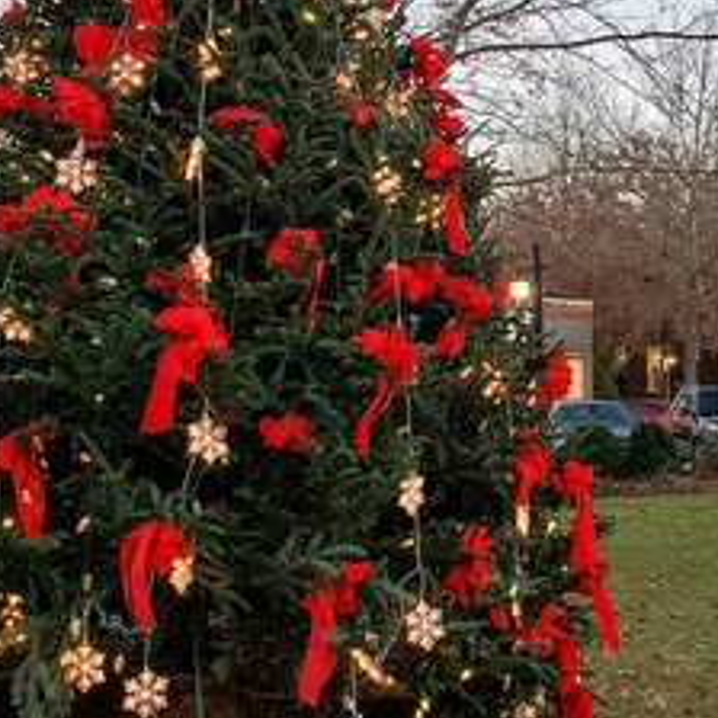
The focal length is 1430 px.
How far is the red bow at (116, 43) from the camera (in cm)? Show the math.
Opposite edges: (77, 55), (152, 37)
True size ≈ 25.0 cm
Apparent size = sqrt((152 - 77)^2 + (55 - 37)^2) = 77 px
Depth = focal length * true size / apparent size = 1430 * 25.0 / 77 = 464.3 cm
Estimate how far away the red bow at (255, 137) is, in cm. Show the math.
Opposite edges: (213, 112), (277, 160)
True size ≈ 25.3 cm
Apparent size = sqrt((277 - 213)^2 + (160 - 112)^2) = 80 px
Depth = focal length * true size / apparent size = 1430 * 25.3 / 80 = 452.2 cm
